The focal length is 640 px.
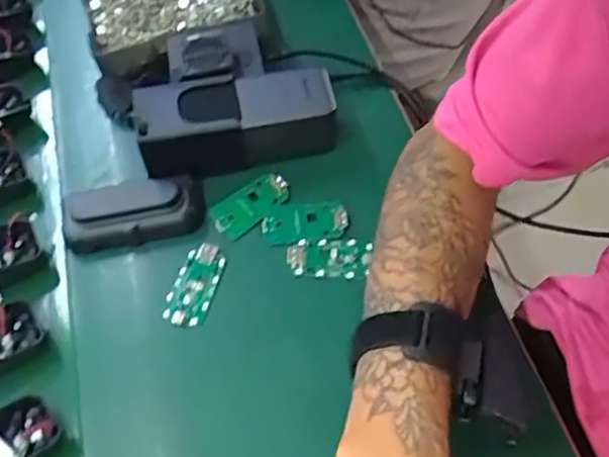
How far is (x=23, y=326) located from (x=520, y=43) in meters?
0.383

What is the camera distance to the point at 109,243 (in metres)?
0.492

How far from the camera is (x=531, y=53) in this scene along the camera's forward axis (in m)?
0.338

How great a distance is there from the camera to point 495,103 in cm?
36.3

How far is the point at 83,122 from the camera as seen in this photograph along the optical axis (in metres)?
0.578

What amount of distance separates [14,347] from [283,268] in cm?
19.9

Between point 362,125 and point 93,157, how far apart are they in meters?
0.233

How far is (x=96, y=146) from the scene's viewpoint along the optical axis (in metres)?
0.559

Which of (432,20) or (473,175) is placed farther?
(432,20)

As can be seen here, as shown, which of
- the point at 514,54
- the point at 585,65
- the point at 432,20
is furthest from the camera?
the point at 432,20

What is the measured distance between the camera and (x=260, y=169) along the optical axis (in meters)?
0.528

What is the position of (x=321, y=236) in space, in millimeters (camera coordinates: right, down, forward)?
(13, 6, 489)

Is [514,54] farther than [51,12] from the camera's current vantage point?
No

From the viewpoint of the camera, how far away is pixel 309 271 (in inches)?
18.69

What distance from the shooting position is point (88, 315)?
0.467 m

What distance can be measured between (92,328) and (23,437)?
0.274 feet

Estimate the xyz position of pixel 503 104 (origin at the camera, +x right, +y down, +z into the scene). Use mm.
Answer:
(111, -69, 359)

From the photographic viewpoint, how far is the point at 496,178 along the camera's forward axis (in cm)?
38.8

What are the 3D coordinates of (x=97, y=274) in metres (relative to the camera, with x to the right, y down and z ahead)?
(-0.157, 0.035, 0.487)

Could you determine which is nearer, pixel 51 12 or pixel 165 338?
pixel 165 338

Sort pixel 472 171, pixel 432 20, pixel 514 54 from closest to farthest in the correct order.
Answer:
pixel 514 54 → pixel 472 171 → pixel 432 20

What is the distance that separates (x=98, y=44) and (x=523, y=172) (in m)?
0.405

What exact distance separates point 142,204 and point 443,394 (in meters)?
0.275
